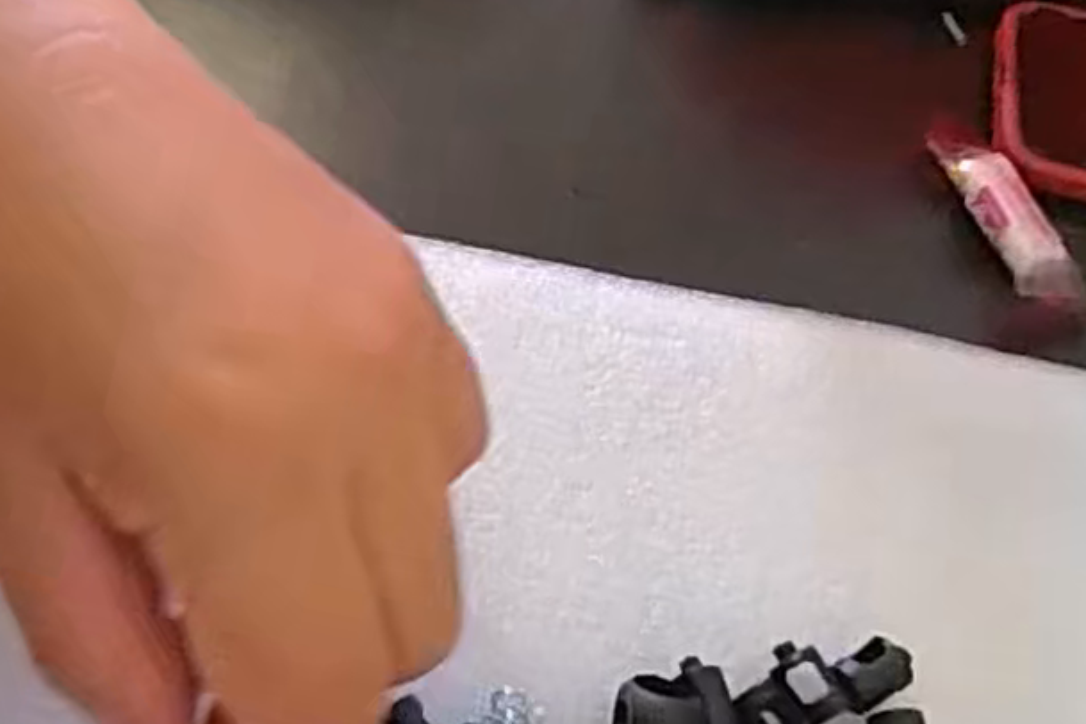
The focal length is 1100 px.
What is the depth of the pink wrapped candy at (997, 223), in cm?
28.1
